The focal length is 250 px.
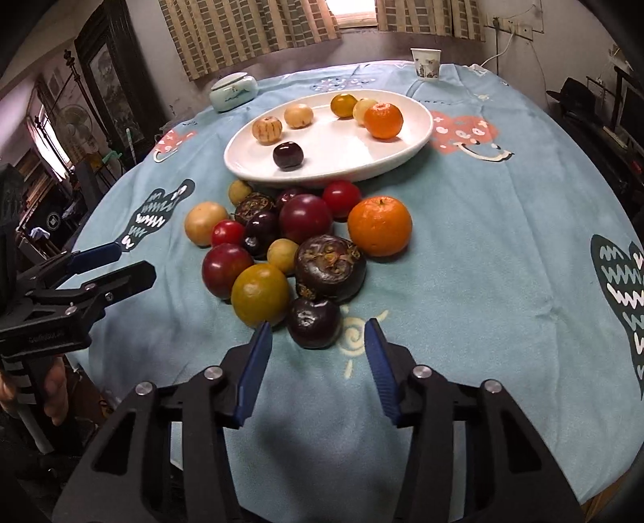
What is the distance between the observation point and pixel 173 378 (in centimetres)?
14.2

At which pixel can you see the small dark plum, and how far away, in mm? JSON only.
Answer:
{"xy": [314, 328], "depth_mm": 132}

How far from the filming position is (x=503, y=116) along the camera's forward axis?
0.26 metres

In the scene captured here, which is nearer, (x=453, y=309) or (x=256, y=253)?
(x=453, y=309)

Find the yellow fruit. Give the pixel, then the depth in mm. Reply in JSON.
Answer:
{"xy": [261, 295], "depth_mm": 140}

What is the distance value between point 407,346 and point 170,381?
0.16 meters

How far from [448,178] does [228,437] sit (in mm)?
275

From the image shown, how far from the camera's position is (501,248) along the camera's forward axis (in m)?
0.15

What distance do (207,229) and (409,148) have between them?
0.628 ft

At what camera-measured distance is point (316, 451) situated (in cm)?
10.3

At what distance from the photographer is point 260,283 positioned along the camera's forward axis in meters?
0.14

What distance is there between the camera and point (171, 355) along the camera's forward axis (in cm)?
15.5

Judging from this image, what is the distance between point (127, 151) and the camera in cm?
129.9

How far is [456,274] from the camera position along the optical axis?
0.15m

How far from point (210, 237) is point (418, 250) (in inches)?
6.93

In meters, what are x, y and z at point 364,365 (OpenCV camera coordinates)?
(0.026, 0.058, 0.130)

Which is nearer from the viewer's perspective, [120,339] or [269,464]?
[269,464]

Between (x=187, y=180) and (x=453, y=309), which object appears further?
(x=187, y=180)

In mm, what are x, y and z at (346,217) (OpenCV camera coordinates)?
(22, -37, 201)
